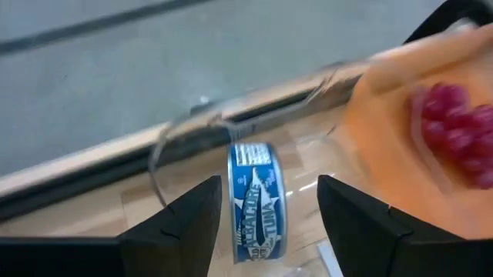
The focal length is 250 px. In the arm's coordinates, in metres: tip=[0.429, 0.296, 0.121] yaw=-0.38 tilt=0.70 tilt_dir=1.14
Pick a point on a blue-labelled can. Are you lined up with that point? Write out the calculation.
Blue-labelled can: at (257, 200)
Where the gripper would land, going straight down: (263, 195)
Offset right in the image: about -0.004 m
Offset up in the image: about -0.003 m
Image right, in the arm's axes = (cos(yaw), sin(yaw)) = (cos(-0.38), sin(-0.38)) = (0.929, -0.371)
Image up, in the arm's axes = (-sin(yaw), cos(yaw)) = (0.371, 0.929)
Move = offset right * image right + offset up * image up = -0.004 * (0.929, -0.371) + (-0.003) * (0.371, 0.929) = (-0.005, -0.001) m
Target = tip + move = (0.429, 0.296) + (-0.005, -0.001) = (0.424, 0.295) m
Distance to move = sqrt((-0.005)^2 + (-0.001)^2) = 0.005 m
Lined up (within 0.02 m)? 0.005 < 0.02, so yes
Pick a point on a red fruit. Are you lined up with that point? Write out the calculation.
Red fruit: at (459, 137)
Where the gripper would land, going straight down: (263, 195)
Offset right in the image: about 0.169 m
Offset up in the image: about 0.055 m
Image right, in the arm's axes = (cos(yaw), sin(yaw)) = (cos(-0.38), sin(-0.38)) = (0.929, -0.371)
Image up, in the arm's axes = (-sin(yaw), cos(yaw)) = (0.371, 0.929)
Move = offset right * image right + offset up * image up = 0.169 * (0.929, -0.371) + 0.055 * (0.371, 0.929) = (0.177, -0.012) m
Target = tip + move = (0.429, 0.296) + (0.177, -0.012) = (0.606, 0.284) m
Distance to move = sqrt(0.177^2 + (-0.012)^2) = 0.177 m
Lined up (within 0.02 m)? 0.177 >= 0.02, so no
